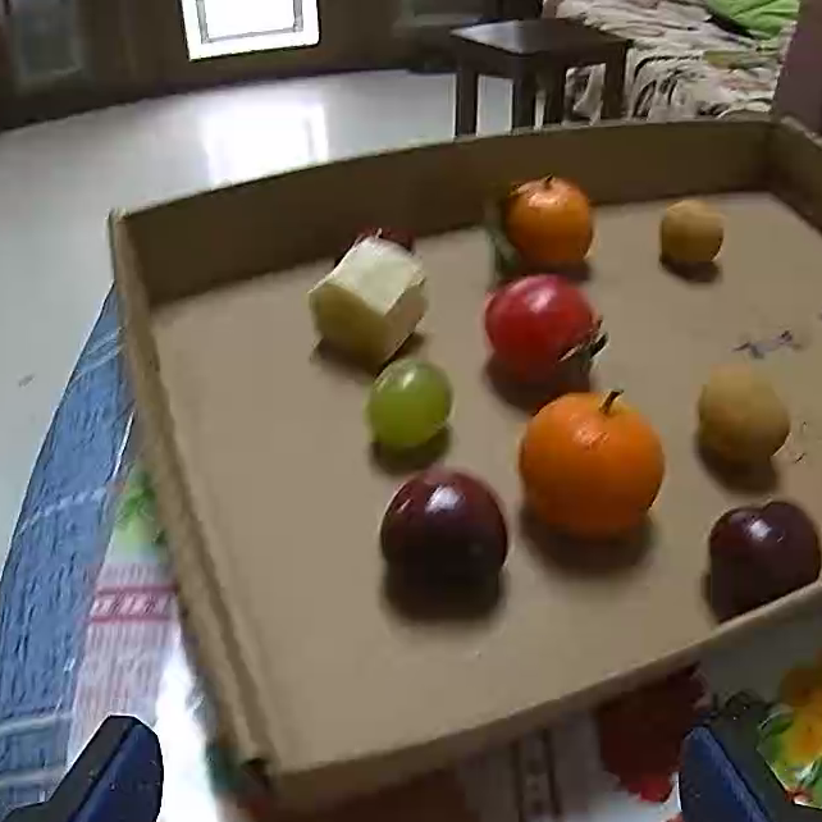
Of the pair the green grape at [412, 393] and the shallow cardboard tray at [348, 694], the one farther out is the green grape.
In reality, the green grape at [412, 393] is 2 centimetres wide.
distance from the green grape at [412, 393] to the shallow cardboard tray at [348, 694] is roughly 8 centimetres
